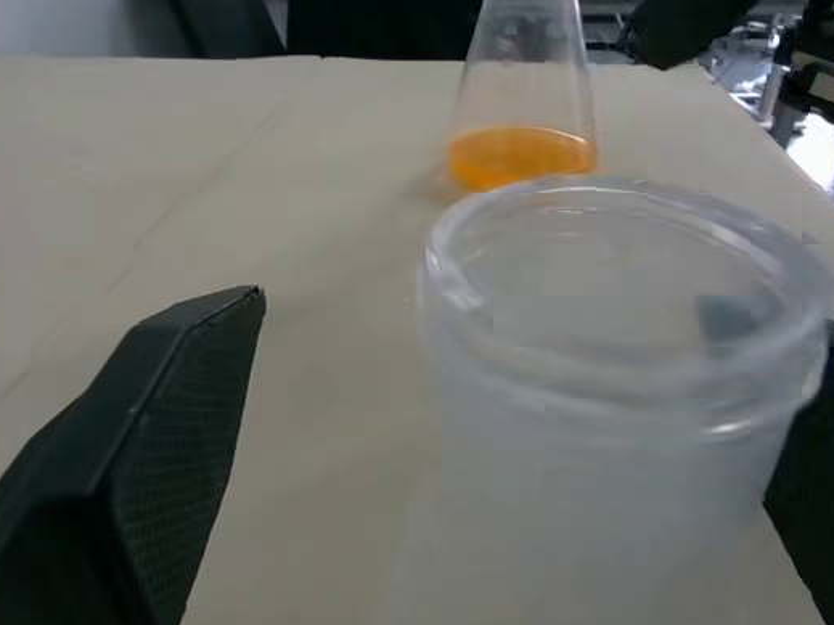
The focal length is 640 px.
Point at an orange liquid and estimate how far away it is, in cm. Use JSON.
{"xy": [508, 161], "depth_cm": 34.0}
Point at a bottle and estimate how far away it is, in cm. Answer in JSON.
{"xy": [515, 52], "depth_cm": 31.6}
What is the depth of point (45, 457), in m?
0.057
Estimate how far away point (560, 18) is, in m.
0.308
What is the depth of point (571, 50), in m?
0.318
